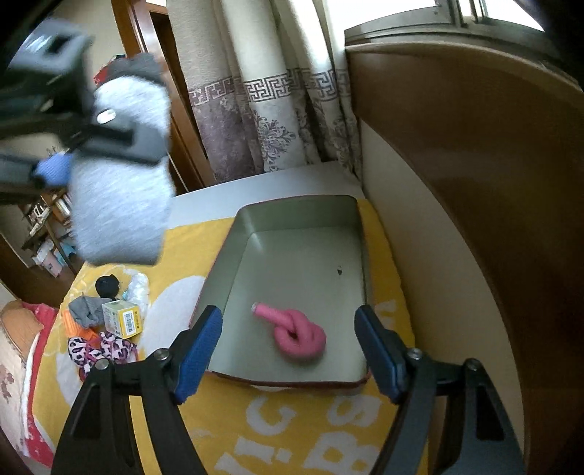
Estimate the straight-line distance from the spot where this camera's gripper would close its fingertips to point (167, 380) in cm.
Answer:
8.3

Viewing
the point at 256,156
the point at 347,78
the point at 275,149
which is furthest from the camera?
the point at 256,156

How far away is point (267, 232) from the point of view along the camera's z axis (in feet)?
1.163

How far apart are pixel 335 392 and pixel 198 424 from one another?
0.497 ft

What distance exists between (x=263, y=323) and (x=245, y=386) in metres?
0.077

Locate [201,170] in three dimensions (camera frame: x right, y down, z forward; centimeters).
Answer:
(-64.8, -59.4, 152.7)

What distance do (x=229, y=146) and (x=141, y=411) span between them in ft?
2.028

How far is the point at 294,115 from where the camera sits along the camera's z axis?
1.262 ft

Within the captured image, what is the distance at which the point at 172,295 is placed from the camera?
31.3cm

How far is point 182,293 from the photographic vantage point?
0.311 m

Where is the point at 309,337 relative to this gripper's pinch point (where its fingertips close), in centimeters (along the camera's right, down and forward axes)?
(2.0, 4.9, 7.6)

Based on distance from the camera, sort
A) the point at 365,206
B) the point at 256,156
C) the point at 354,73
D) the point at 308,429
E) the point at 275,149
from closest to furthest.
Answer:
the point at 308,429 → the point at 354,73 → the point at 365,206 → the point at 275,149 → the point at 256,156

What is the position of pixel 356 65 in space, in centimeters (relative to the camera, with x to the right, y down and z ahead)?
(8.2, -21.8, 19.0)

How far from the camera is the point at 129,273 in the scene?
0.376m

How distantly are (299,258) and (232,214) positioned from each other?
7.64 inches

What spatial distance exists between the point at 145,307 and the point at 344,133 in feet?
1.396

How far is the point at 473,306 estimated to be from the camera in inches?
4.23

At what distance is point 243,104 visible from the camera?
16.75 inches

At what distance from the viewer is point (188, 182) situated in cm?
151.7

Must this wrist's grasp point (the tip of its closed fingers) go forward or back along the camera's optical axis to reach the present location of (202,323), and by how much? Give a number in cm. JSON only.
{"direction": "back", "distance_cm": 3.7}

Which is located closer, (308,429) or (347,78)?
(308,429)

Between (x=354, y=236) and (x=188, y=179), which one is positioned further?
(x=188, y=179)

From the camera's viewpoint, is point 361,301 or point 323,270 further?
point 323,270

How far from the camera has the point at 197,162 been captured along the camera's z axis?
1466mm

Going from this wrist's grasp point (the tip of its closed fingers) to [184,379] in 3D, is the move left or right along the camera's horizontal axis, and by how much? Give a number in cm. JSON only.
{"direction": "left", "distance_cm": 3.7}

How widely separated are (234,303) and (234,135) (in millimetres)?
467

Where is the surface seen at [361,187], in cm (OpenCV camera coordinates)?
(14.0, -11.6, 39.5)
